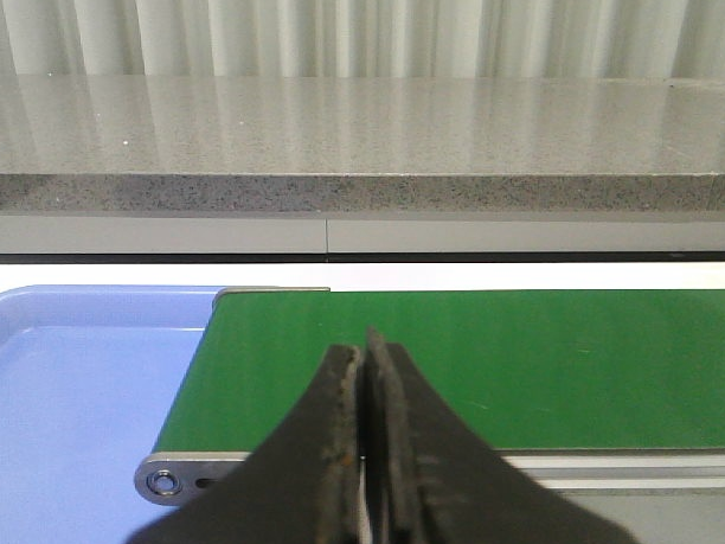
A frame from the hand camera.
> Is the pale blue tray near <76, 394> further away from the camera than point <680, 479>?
Yes
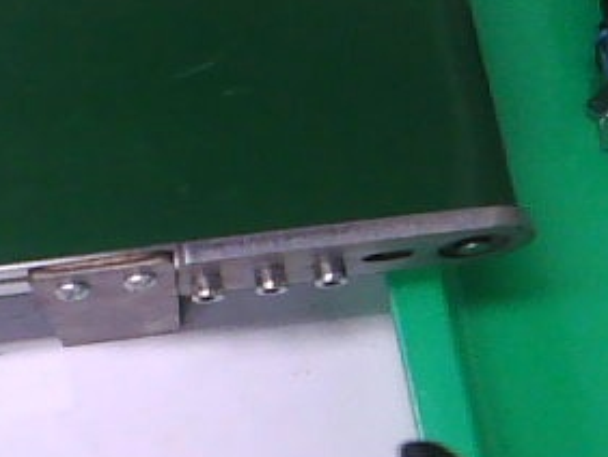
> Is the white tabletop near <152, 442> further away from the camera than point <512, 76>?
No
